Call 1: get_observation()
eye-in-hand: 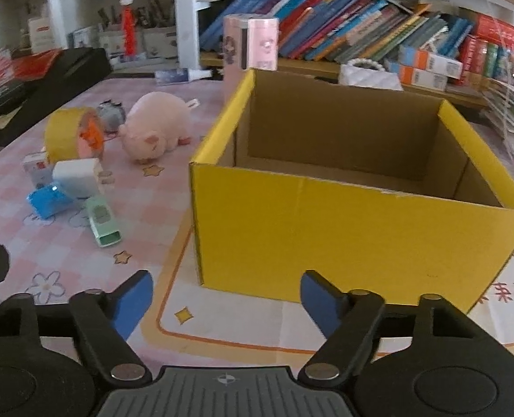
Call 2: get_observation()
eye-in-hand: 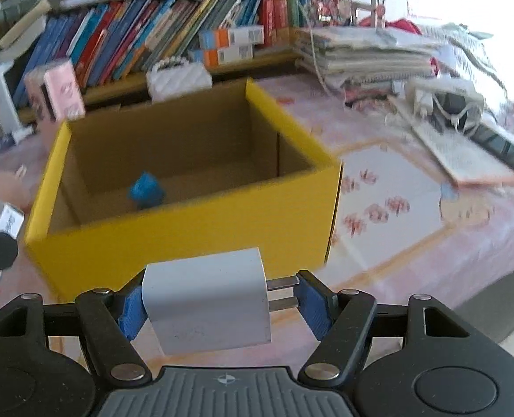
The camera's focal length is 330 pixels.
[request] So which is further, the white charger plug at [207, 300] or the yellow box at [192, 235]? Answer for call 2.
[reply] yellow box
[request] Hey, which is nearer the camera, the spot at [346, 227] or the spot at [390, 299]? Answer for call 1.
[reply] spot at [346, 227]
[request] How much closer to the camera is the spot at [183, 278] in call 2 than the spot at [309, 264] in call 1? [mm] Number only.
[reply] 121
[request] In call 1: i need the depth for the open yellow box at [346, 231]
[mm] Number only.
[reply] 205
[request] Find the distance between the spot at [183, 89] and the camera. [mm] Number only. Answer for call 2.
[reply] 616
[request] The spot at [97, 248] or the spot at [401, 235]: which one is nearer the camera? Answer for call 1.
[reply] spot at [401, 235]
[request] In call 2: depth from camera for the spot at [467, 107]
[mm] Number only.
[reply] 501
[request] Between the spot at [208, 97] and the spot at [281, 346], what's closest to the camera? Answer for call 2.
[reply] spot at [281, 346]
